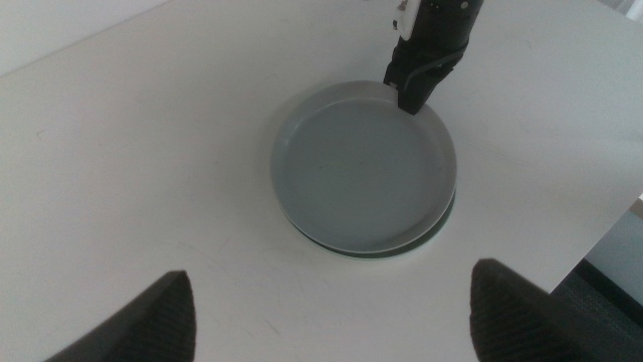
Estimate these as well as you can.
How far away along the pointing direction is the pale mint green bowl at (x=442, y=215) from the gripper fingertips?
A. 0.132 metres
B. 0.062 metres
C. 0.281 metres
C.

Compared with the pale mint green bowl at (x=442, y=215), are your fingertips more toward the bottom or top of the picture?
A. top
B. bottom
B.

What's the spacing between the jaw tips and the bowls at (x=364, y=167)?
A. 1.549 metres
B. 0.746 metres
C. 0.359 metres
C.

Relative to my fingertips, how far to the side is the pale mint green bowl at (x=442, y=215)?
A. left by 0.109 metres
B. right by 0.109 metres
B.

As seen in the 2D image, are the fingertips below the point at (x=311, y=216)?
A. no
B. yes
B.

